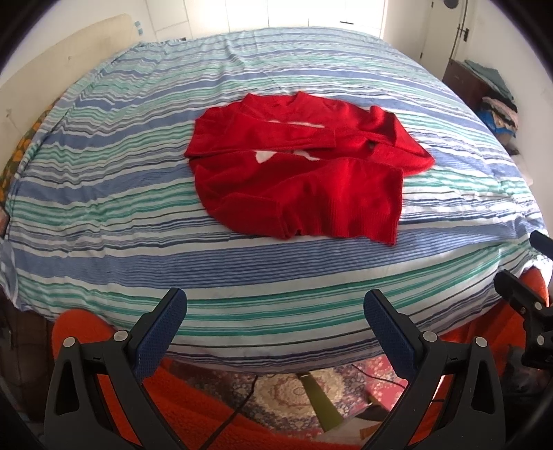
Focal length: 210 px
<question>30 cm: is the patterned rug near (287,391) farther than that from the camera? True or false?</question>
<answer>True.</answer>
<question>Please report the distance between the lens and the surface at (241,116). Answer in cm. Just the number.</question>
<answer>39.9</answer>
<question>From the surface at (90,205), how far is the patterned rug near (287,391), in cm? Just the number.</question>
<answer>79.2</answer>
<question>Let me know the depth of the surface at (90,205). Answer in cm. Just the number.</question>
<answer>36.1</answer>
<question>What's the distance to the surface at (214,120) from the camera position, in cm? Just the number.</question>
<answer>43.7</answer>
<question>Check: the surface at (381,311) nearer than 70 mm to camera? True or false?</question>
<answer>False.</answer>
